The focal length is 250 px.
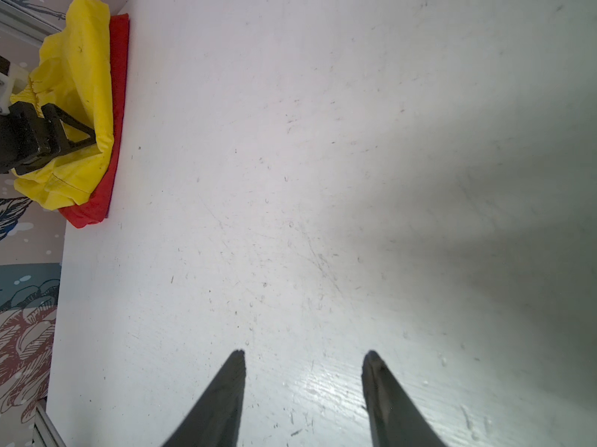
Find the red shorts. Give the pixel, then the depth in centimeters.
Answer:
[118, 77], 39.4 centimeters

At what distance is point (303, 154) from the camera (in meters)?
0.19

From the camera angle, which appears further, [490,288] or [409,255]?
[409,255]

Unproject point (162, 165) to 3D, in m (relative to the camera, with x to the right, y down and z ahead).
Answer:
(-0.167, -0.068, 0.313)

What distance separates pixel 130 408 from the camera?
31.2cm

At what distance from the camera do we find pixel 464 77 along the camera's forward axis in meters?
0.13

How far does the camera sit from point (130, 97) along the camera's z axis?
0.39 meters

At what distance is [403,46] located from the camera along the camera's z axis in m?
0.15

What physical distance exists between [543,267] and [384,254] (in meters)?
0.07

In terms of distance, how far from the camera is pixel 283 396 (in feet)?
0.60

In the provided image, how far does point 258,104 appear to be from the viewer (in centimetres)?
22.0

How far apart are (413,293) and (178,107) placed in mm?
311

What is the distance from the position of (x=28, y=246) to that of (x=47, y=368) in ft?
0.82

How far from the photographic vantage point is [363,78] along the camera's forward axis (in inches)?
6.42

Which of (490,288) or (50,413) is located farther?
(50,413)

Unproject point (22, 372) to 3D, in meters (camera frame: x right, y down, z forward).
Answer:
(-0.565, 0.286, 0.533)

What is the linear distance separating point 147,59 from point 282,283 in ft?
1.25

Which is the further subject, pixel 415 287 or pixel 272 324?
pixel 272 324
